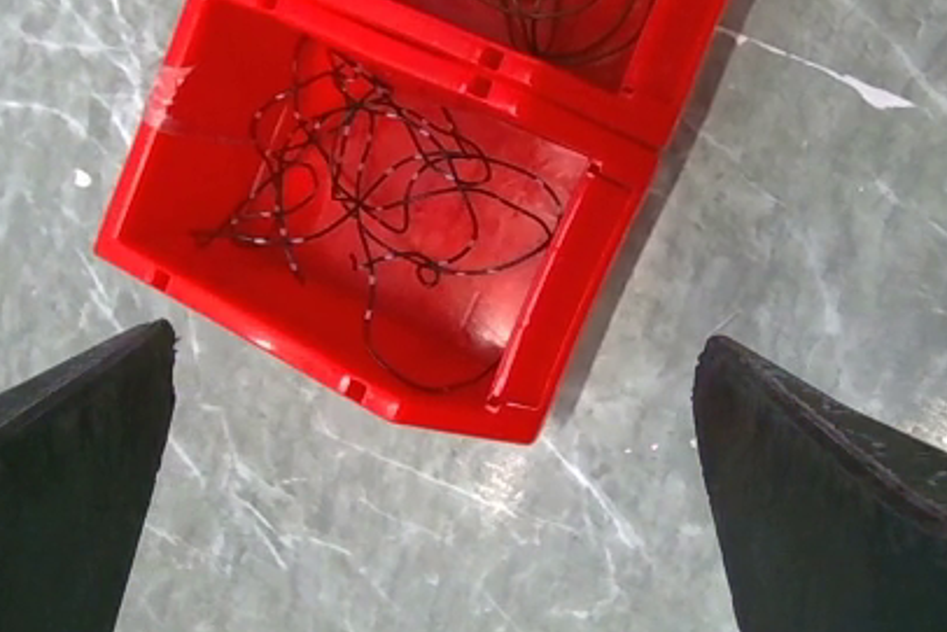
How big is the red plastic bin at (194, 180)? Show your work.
Physical size ≈ 17.9 cm
Edges: (149, 116), (586, 309)
Size in pixels = √((586 - 149)² + (309 - 116)²) = 478 px
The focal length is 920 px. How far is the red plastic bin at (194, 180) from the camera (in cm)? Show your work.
Depth = focal length · physical size / size in pixels = 920 · 17.9 / 478 = 34.5 cm
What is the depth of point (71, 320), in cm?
45.3
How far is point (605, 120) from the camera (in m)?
0.31
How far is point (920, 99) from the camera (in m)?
0.33
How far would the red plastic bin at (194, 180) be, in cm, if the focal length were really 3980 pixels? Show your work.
Depth = focal length · physical size / size in pixels = 3980 · 17.9 / 478 = 149.0 cm
